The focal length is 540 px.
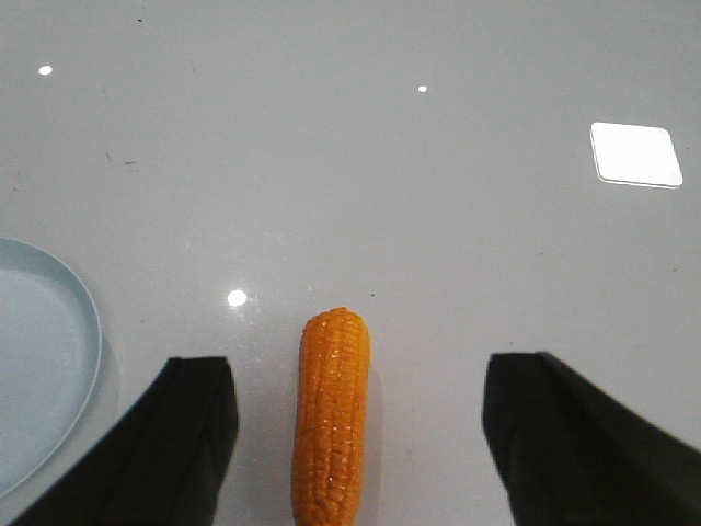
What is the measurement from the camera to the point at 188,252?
1.357ft

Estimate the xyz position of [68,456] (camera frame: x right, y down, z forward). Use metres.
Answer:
(-0.167, 0.123, 0.326)

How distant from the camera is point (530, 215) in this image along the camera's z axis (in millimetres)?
440

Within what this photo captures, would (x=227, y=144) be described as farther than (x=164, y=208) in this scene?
Yes

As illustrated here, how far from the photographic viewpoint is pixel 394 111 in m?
0.512

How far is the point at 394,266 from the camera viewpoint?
408mm

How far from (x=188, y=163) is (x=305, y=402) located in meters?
0.253

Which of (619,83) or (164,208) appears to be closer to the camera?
(164,208)

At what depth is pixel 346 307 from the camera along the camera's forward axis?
15.27 inches

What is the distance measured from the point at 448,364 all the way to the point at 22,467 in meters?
0.268

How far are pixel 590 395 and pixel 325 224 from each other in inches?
13.82

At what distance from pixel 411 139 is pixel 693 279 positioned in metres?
0.249

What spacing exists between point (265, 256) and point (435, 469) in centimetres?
19.2

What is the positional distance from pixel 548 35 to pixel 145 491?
62.7cm

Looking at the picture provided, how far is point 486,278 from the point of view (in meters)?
0.403

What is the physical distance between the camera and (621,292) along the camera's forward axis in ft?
1.307

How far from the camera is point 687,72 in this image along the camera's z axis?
1.817 ft

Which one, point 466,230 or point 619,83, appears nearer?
point 466,230

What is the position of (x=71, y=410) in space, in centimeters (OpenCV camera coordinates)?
(-17.2, 10.0, 34.1)

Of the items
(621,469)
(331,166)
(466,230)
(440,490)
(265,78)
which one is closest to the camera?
(621,469)

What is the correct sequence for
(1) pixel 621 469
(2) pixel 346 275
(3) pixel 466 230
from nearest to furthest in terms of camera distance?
(1) pixel 621 469
(2) pixel 346 275
(3) pixel 466 230

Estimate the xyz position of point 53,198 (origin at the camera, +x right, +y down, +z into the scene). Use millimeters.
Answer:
(-239, -42, 443)

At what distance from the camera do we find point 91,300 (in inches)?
14.22
